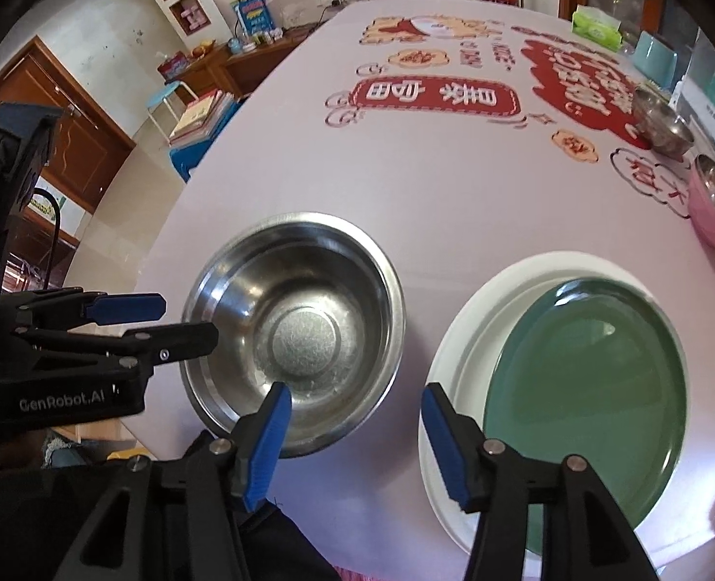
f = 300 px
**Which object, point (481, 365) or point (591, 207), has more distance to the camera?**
Point (591, 207).

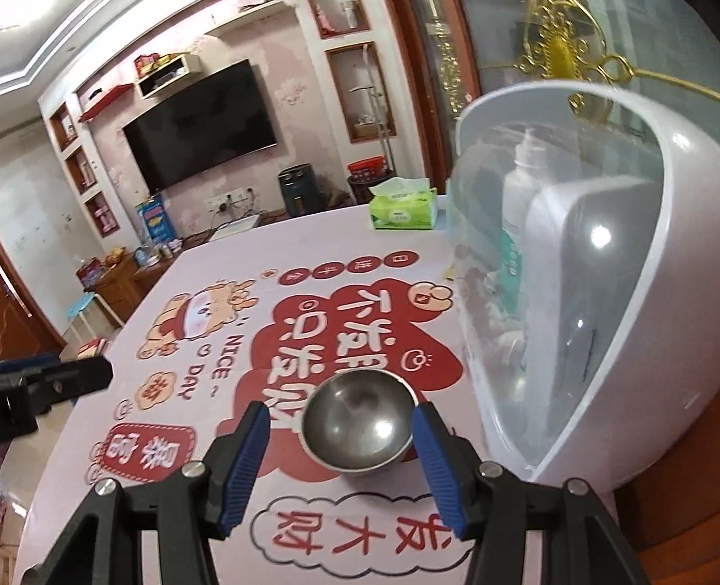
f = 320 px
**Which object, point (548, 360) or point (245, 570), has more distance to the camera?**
Point (245, 570).

